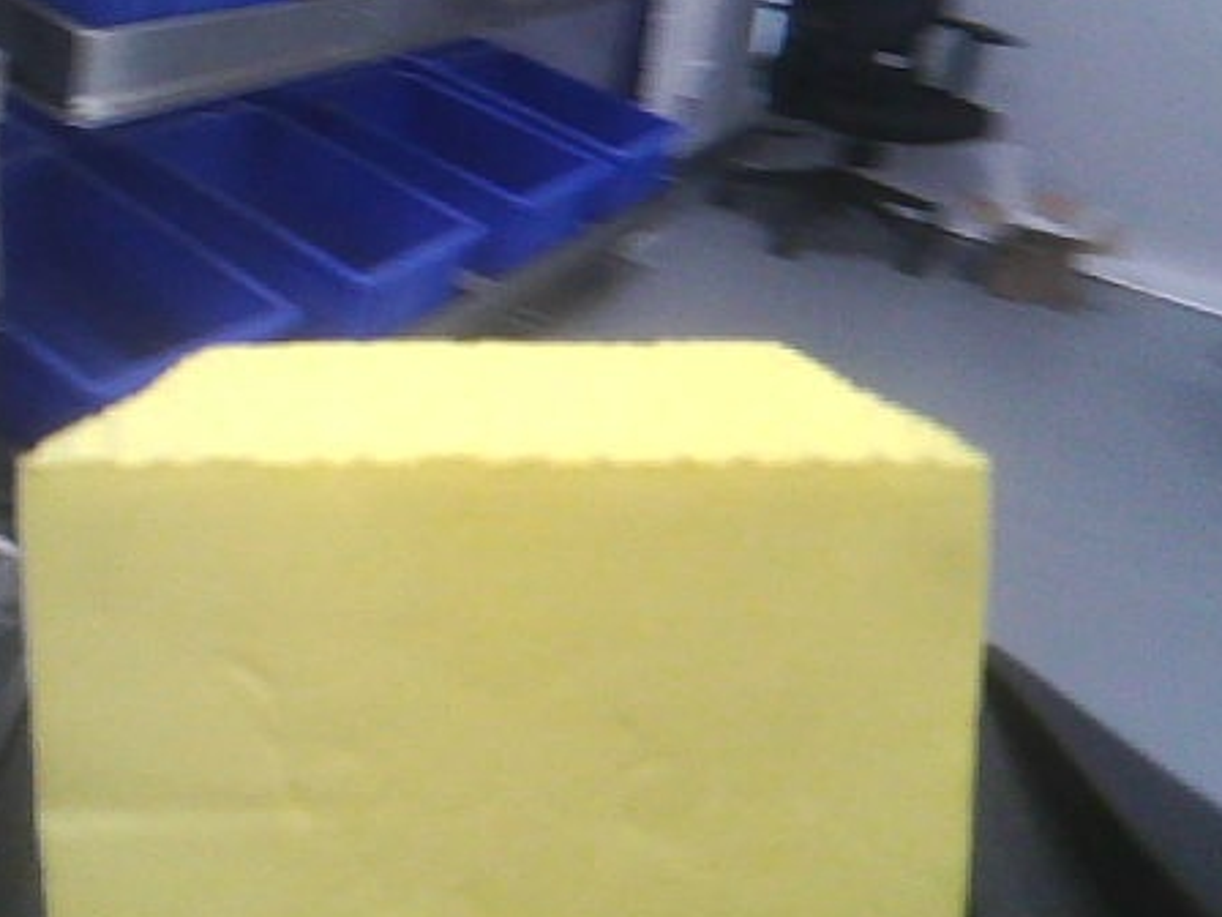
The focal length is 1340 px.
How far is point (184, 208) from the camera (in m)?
1.89
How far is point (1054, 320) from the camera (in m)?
3.06
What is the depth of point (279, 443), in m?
0.08
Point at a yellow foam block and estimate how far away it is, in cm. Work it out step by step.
Pixel: (508, 708)
Endpoints: (31, 708), (977, 708)
Size in pixels = 977 - 31 = 946 px
True size ~ 5.7 cm
Depth = focal length * true size / size in pixels = 1340 * 5.7 / 946 = 8.1 cm
